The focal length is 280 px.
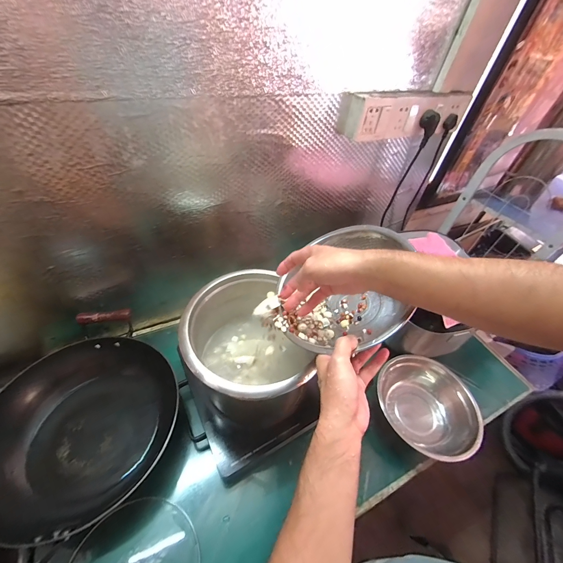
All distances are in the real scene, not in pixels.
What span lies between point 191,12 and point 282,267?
392 millimetres

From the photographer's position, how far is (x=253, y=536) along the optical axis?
52.4 cm

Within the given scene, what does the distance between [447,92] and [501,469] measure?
1.79 metres

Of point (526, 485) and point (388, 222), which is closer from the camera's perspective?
point (388, 222)

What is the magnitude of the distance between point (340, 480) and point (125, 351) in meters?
0.56

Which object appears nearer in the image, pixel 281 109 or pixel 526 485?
pixel 281 109

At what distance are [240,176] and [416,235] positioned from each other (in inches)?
21.62

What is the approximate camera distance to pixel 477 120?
85.7cm

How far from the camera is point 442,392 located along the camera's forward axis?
2.370 feet

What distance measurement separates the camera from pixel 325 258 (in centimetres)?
34.4

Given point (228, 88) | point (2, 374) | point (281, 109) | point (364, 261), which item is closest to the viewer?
point (364, 261)

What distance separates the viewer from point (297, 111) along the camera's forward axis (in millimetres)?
556

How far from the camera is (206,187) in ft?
1.92

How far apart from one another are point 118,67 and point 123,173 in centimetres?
16.6

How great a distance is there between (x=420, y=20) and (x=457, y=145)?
0.50m

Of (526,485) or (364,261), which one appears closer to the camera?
(364,261)

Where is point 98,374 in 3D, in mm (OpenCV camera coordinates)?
(-414, 209, 638)

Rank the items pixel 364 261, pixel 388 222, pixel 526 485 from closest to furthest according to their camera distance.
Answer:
pixel 364 261 < pixel 388 222 < pixel 526 485

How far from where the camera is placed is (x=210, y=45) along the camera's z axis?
1.374ft

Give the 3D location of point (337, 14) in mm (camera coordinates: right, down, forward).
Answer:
(101, -478, 475)

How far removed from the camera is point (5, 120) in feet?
1.28

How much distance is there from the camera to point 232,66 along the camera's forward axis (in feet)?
1.48

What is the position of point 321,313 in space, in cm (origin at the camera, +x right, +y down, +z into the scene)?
(7.3, 5.6, 50.2)
